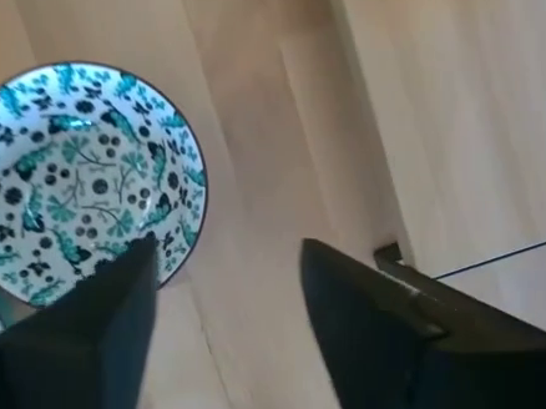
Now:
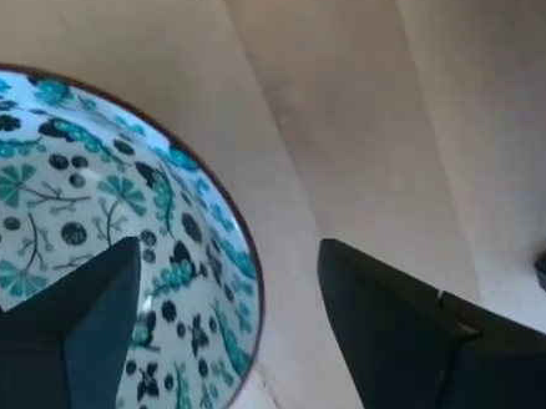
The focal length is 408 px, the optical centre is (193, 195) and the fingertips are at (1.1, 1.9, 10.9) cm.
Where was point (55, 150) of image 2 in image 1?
[104, 131]
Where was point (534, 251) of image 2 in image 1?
[373, 244]
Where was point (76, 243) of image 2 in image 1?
[100, 193]
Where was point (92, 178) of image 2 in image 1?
[120, 152]
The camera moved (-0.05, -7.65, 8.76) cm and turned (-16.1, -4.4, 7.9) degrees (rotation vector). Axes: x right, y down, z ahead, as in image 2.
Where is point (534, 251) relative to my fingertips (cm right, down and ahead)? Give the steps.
Same point in image 1: (373, 244)
Lens distortion: small
With the camera's turn undone = (373, 244) rotated by (16.1, 4.4, -7.9) degrees = (412, 99)
Shift in y = 99 − 251 = -152 px
Pixels from centre = 99 − 195 = -96 px
Depth = (focal length × move down − pixels from centre × move ahead) / shift = (408 × (-7.65) − (-96) × 8.76) / (-152) = (-3121.2 − (-840.96)) / (-152) = -2280.24 / (-152) = 15.0 cm
Right of the camera ≈ 12.7 cm
Down from the camera ≈ 2.1 cm
From the fingertips = (right, down, depth) − fingertips = (12.7, 2.1, 15.0) − (1.1, 1.9, 10.9) = (11.6, 0.2, 4.1) cm
If I closed now, would that point be between the fingertips? no
